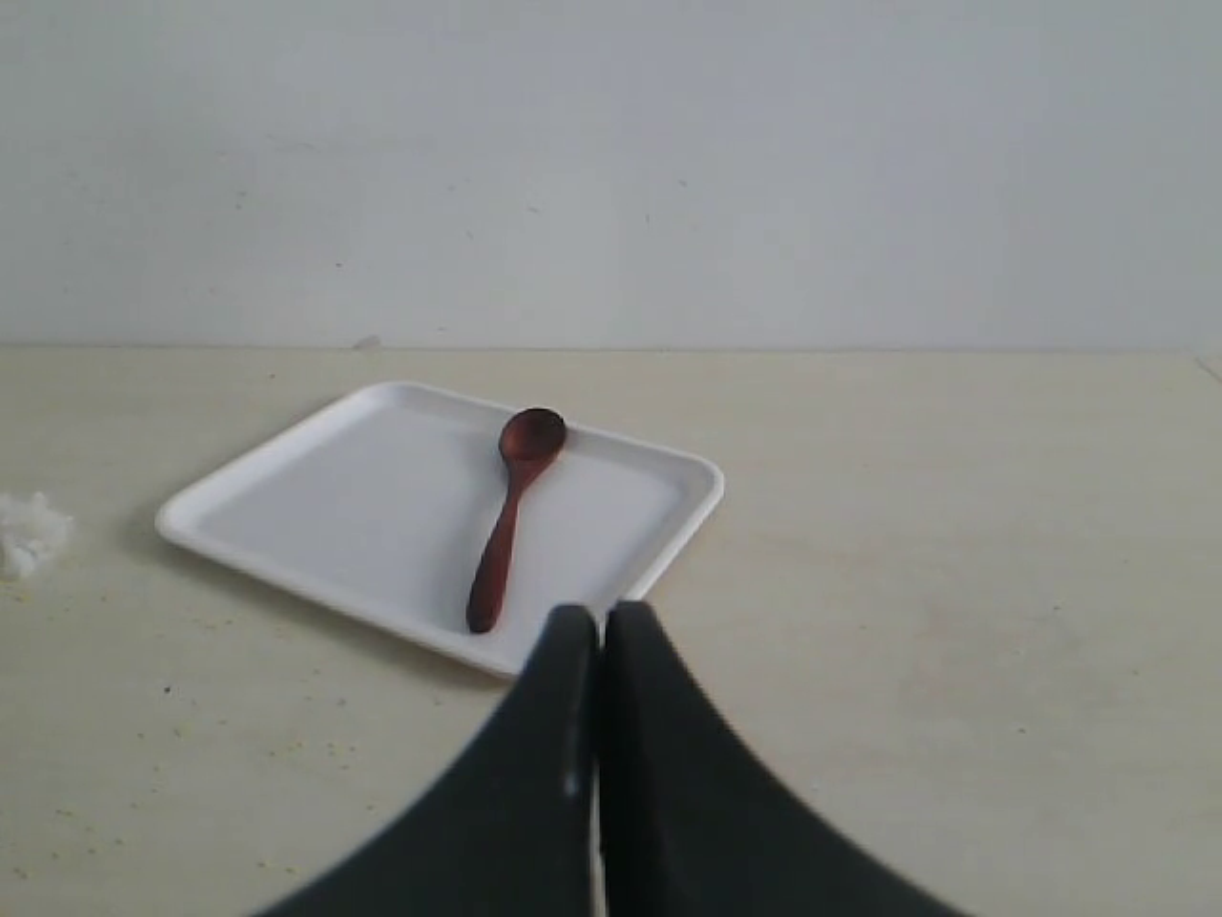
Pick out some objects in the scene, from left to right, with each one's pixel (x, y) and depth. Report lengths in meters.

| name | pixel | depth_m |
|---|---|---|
| white tray | [379, 507] | 0.513 |
| dark red wooden spoon | [533, 438] | 0.556 |

